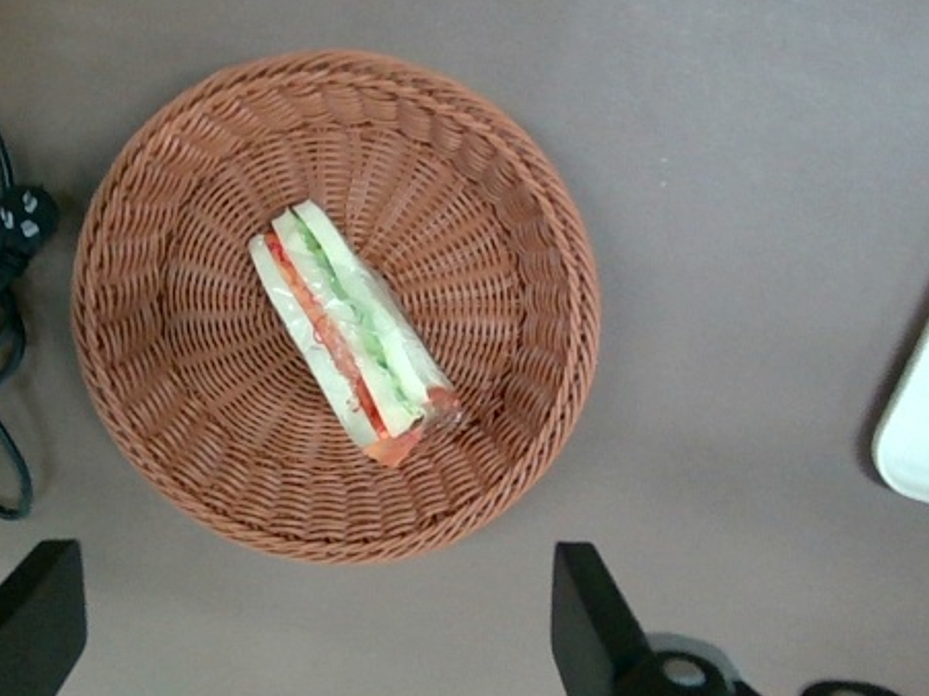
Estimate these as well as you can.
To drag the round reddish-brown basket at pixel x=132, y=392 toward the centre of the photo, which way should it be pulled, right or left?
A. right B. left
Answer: A
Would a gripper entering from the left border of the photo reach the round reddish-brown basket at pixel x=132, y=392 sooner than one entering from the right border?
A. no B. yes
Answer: B
